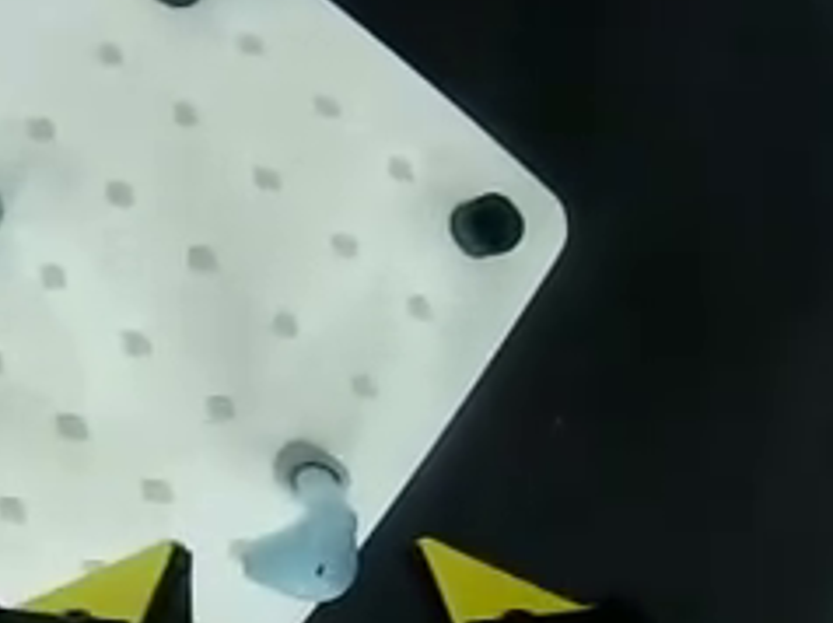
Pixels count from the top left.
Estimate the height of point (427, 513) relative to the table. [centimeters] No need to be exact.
0

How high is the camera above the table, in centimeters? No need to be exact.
15

